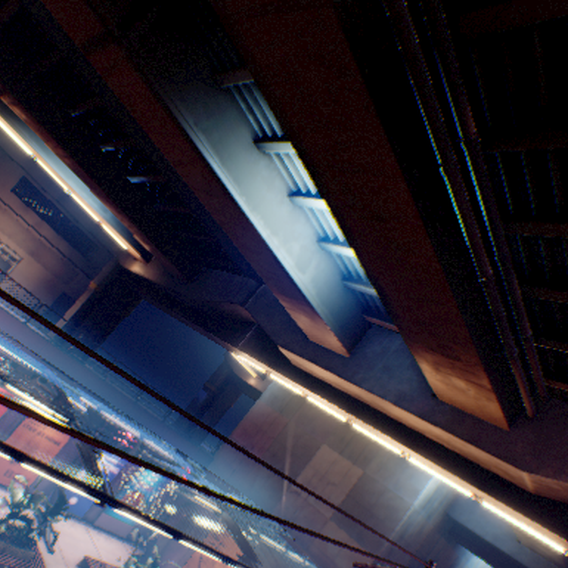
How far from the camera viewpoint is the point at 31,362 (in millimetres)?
14264

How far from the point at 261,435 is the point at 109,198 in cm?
1667

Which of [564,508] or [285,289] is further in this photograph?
[285,289]

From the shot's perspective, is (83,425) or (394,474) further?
(394,474)

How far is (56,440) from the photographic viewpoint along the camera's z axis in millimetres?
22018

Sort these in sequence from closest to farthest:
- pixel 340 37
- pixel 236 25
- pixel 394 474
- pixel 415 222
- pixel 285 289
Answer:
pixel 340 37 < pixel 236 25 < pixel 415 222 < pixel 285 289 < pixel 394 474

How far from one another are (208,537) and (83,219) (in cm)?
2905

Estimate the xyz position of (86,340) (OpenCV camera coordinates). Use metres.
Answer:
(-13.84, 3.93, 31.32)

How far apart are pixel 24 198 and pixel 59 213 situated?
3218 millimetres

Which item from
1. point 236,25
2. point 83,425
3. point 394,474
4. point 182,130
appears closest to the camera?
point 236,25

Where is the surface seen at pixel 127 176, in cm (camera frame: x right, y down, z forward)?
(-711, -474, 2133)

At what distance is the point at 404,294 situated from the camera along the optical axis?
402 inches

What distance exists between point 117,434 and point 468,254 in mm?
21556

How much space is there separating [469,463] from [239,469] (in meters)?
17.5

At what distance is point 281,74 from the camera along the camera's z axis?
7.35 metres

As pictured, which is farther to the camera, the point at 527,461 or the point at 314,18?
the point at 527,461

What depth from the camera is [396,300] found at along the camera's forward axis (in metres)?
10.7

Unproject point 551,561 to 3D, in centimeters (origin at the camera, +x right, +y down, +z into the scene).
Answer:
(1191, 1255, 2126)

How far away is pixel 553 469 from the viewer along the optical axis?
36.7ft

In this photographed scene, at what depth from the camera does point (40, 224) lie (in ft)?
127

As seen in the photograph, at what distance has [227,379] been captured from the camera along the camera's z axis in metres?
40.7

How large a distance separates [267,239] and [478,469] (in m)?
8.64

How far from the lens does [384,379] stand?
1496 centimetres
